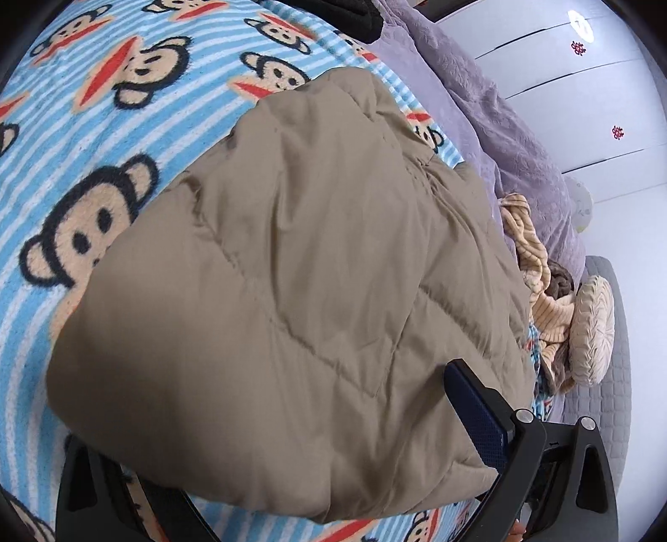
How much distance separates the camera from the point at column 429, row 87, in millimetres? about 410 millimetres
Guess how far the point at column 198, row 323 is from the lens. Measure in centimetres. about 7.2 centimetres
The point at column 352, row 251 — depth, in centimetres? about 10.3 centimetres
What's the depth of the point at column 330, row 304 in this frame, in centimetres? about 9.6 centimetres
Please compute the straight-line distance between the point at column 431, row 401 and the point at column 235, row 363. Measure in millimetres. about 86 millimetres
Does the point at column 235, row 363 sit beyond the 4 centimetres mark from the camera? yes
